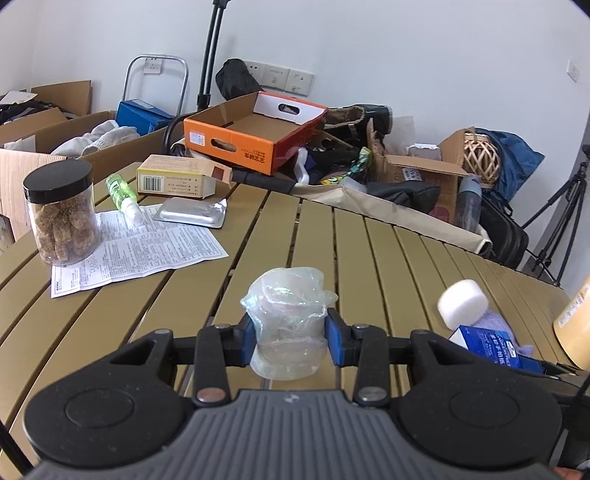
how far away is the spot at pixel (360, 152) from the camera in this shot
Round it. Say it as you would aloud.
Sixty-seven centimetres
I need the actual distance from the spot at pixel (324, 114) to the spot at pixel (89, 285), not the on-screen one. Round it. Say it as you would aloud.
Sixty-seven centimetres
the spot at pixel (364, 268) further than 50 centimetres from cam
No
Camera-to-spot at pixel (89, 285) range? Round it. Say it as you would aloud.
Twenty-two centimetres
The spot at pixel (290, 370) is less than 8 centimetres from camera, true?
No
